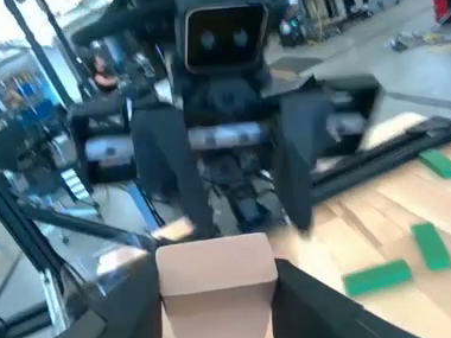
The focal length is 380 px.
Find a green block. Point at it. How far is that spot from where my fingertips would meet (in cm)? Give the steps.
Where the fingertips would meet: at (219, 272), depth ≈ 10.9 cm
Green block: at (391, 274), depth ≈ 44.8 cm
Ahead = object depth − fingertip depth = 44.8 − 10.9 = 33.9 cm
Right of the fingertips ≈ 23.6 cm
Down from the fingertips ≈ 6.1 cm
Total distance = √(ahead² + right² + down²) = √(33.9² + 23.6² + 6.1²) = 41.8 cm
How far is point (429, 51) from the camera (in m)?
3.484
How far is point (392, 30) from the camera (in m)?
4.369
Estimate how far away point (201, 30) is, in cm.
20.9
